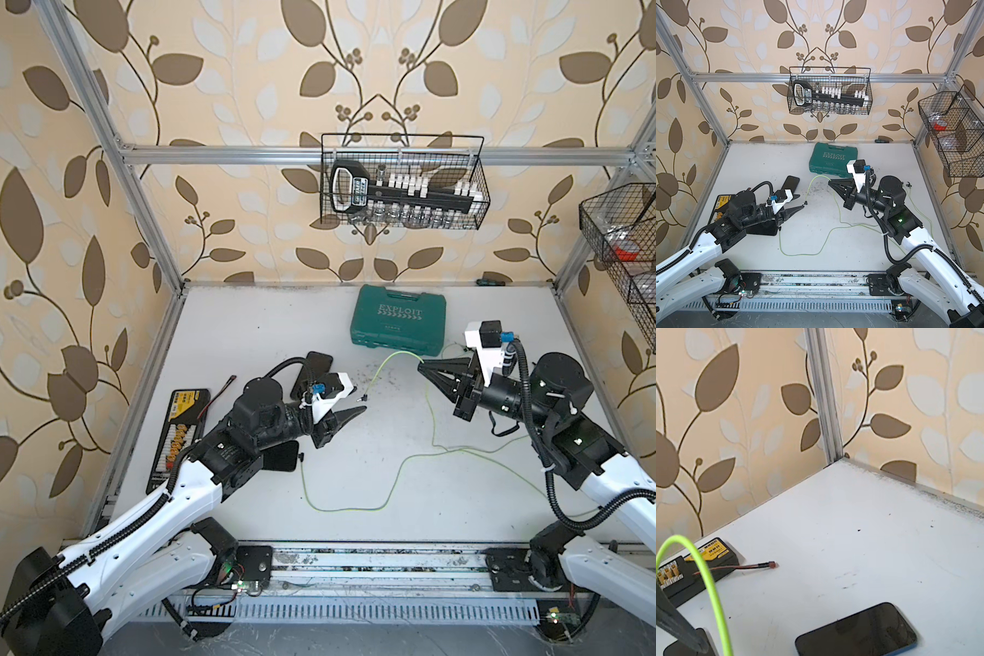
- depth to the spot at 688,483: 75.7cm
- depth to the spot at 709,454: 76.8cm
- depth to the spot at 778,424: 85.4cm
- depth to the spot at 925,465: 74.6cm
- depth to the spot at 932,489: 76.4cm
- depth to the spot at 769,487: 89.6cm
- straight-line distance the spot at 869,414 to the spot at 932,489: 18.7cm
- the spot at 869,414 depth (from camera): 80.0cm
